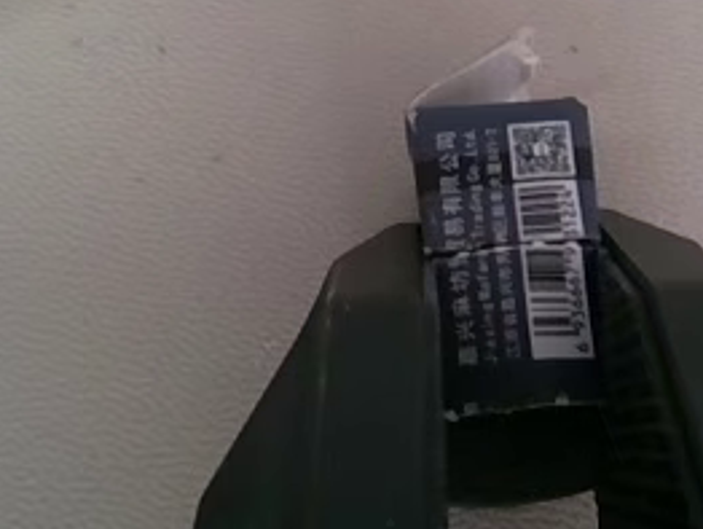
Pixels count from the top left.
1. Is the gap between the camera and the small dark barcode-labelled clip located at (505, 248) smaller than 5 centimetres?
No
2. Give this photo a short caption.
A dark gripper holds a small printed item over a pale surface.
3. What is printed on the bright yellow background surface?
It's pale, not yellow, and has no printing.
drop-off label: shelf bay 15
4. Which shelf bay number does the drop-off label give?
The drop-off label gives shelf bay 15.
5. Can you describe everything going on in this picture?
A dark gripper with two jaws reaches in from the bottom of the view and has a small dark blue item between its jaws. The item carries pale printed text, a QR code and a barcode, and a bit of clear plastic sticks out from its top. Behind it is a plain, pale, lightly textured surface.
